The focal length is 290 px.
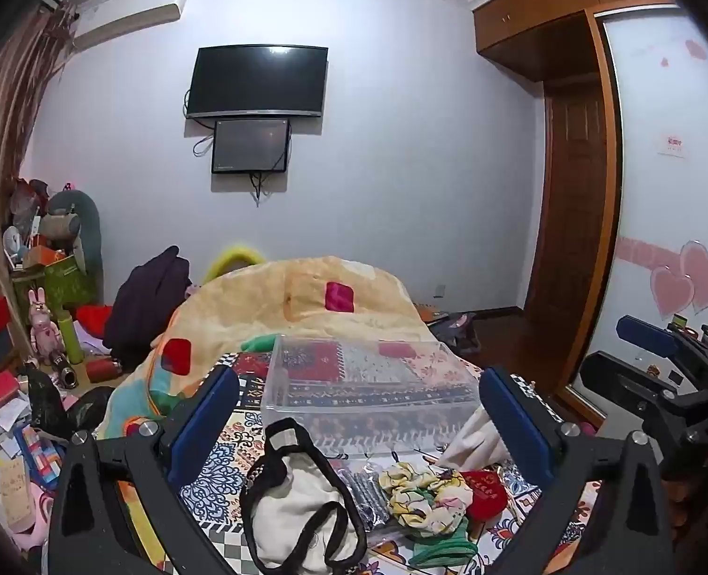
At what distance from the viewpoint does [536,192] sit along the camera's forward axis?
1927 millimetres

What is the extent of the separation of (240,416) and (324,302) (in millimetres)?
490

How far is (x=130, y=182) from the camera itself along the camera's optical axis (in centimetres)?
118.3

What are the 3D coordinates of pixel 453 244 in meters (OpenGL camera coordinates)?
(0.675, 0.292, -1.871)

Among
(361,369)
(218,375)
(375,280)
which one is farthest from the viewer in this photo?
(375,280)

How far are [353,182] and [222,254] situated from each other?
2.752 feet

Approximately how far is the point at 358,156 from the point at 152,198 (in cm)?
119.8

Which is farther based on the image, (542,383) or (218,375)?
(542,383)

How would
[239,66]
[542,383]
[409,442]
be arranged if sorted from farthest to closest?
1. [542,383]
2. [239,66]
3. [409,442]

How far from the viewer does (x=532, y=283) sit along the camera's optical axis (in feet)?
6.792

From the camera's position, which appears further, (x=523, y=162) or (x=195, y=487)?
(x=523, y=162)

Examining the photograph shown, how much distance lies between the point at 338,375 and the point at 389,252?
137.4 centimetres

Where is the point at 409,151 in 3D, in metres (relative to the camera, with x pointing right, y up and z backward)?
(0.329, 0.815, -1.580)

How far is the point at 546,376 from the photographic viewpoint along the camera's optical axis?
1409 mm

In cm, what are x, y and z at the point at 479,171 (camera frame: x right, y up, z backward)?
(86.2, 80.3, -174.7)

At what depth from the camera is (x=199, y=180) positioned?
1317 millimetres

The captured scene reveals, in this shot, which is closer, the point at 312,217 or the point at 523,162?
the point at 312,217

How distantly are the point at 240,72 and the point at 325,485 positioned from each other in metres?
1.674

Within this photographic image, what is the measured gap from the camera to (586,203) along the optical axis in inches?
57.65

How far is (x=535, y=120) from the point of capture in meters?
1.740

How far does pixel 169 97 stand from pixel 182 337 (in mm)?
1402

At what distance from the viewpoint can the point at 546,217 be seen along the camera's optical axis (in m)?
1.883

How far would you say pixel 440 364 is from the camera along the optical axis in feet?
1.759
